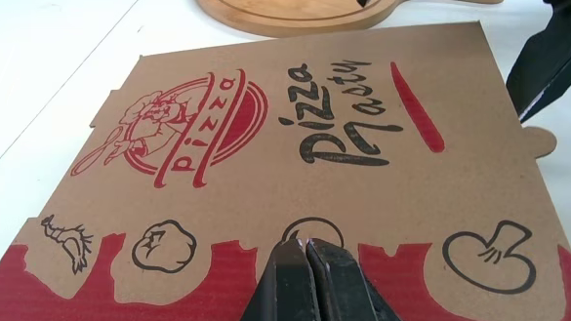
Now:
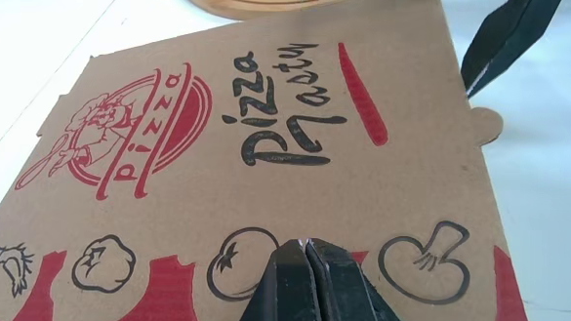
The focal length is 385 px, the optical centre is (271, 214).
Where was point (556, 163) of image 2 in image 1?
out of view
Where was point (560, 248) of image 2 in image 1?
out of view
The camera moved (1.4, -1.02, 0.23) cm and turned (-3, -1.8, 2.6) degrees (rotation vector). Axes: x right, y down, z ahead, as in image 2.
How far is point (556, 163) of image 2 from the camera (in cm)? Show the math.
In image 1: out of view, so can't triangulate
Depth by eye: about 18.9 cm
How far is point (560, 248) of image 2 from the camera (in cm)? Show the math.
In image 1: out of view, so can't triangulate
Depth by eye: about 16.4 cm
